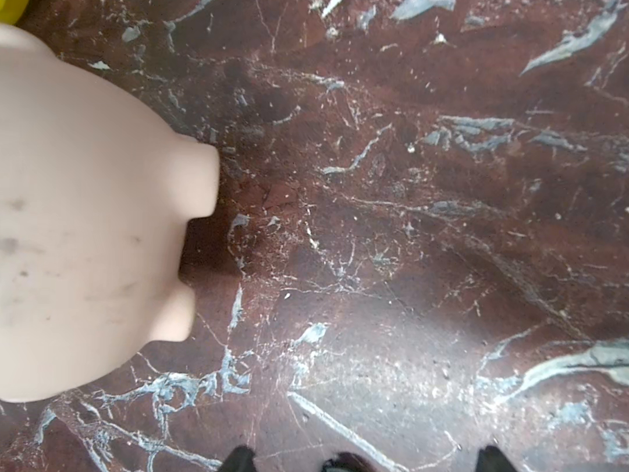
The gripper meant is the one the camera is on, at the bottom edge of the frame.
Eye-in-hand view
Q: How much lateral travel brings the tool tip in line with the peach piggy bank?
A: 97 mm to the left
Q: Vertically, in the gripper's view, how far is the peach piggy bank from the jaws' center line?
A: 51 mm up
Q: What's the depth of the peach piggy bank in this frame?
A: ~110 mm
